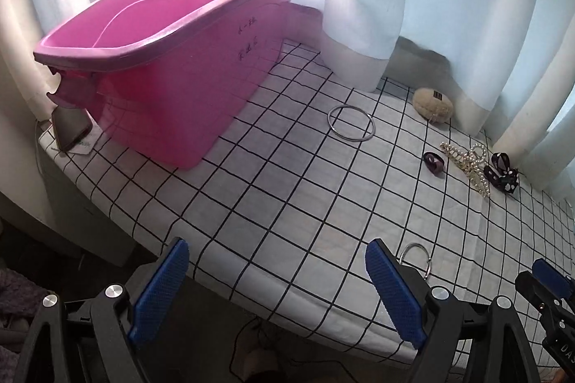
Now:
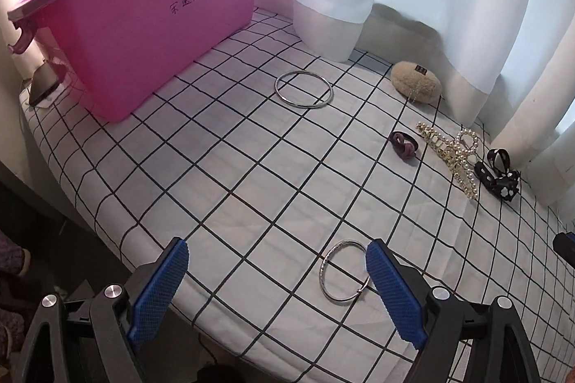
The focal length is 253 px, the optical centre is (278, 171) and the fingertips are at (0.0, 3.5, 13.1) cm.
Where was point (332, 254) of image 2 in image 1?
[404, 255]
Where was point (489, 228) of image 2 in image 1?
[500, 217]
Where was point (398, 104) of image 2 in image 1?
[422, 126]
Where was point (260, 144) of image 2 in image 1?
[334, 178]
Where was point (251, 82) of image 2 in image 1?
[307, 120]
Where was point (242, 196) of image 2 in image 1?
[333, 223]
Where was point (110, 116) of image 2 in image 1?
[184, 163]
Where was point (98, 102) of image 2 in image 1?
[172, 151]
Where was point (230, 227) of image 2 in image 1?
[331, 250]
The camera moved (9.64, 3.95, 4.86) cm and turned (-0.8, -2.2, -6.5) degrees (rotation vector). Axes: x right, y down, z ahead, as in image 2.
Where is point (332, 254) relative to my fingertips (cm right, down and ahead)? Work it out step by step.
Same point in image 1: (404, 255)
Lens distortion: too large to triangulate
Depth by eye: about 19.8 cm
Right of the camera: about 4.5 cm
Down from the camera: about 6.8 cm
Offset = (right, down, depth) - fingertips = (4.5, 6.8, 19.8) - (0.0, 3.5, 13.1) = (4.5, 3.3, 6.7) cm
If I closed now, would that point be between the fingertips? no
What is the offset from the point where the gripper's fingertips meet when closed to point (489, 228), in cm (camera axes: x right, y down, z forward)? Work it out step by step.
Same point in image 1: (500, 217)
Lens distortion: too large to triangulate
Depth by eye: about 21.5 cm
Right of the camera: about 25.2 cm
Down from the camera: about 6.8 cm
Offset = (right, down, depth) - fingertips = (25.2, 6.8, 21.5) - (0.0, 3.5, 13.1) = (25.2, 3.3, 8.4) cm
If I closed now, would that point be between the fingertips? no
